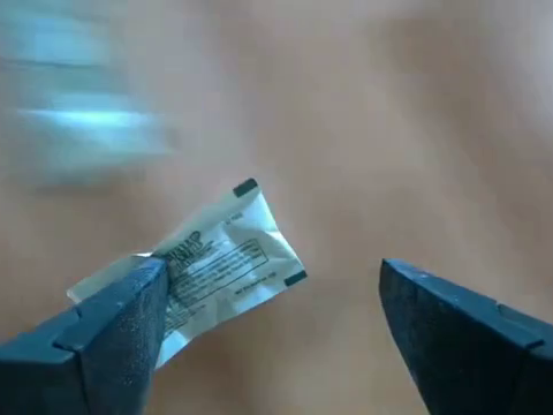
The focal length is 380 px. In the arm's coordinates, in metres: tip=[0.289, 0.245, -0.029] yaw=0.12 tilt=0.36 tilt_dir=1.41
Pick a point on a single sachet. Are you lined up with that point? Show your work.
Single sachet: at (220, 259)
Where the gripper would land: (279, 272)
Offset right in the picture ≈ -0.018 m
Offset up in the picture ≈ 0.006 m
Picture right, in the arm's axes = (cos(yaw), sin(yaw)) = (cos(0.12), sin(0.12)) = (0.993, 0.120)
Picture up, in the arm's axes = (-sin(yaw), cos(yaw)) = (-0.120, 0.993)
Move = offset right * picture right + offset up * picture up = -0.018 * (0.993, 0.120) + 0.006 * (-0.120, 0.993) = (-0.019, 0.004) m
Target = tip + move = (0.289, 0.245) + (-0.019, 0.004) = (0.270, 0.249) m
Distance to move = sqrt((-0.019)^2 + 0.004^2) = 0.019 m
Lined up (within 0.02 m)? 0.019 < 0.02, so yes
